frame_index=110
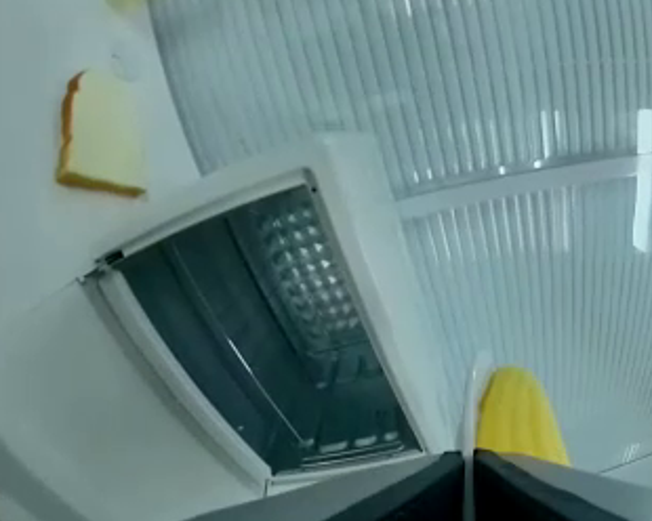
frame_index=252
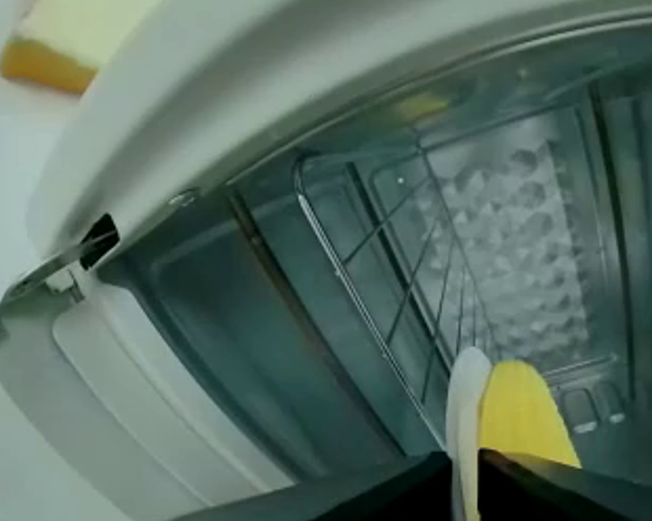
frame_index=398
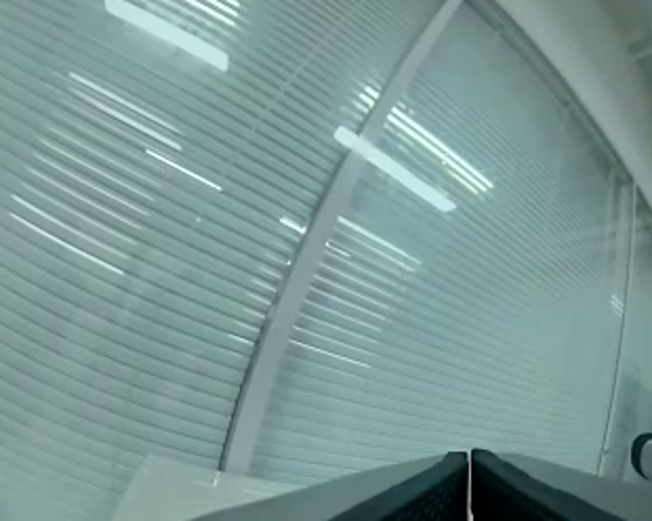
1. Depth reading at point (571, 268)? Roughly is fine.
Point (571, 268) has a depth from the camera of 71cm.
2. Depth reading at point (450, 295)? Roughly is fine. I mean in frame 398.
The range from the camera to point (450, 295) is 58cm.
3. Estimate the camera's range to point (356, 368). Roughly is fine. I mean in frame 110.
Point (356, 368) is at a depth of 55cm.
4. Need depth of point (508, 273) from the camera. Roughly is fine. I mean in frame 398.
Point (508, 273) sits 63cm from the camera.
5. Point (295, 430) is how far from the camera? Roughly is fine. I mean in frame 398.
Judging by eye, point (295, 430) is 47cm from the camera.
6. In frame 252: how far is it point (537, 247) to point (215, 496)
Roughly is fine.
Measured point to point, point (537, 247) and point (215, 496) are 30cm apart.
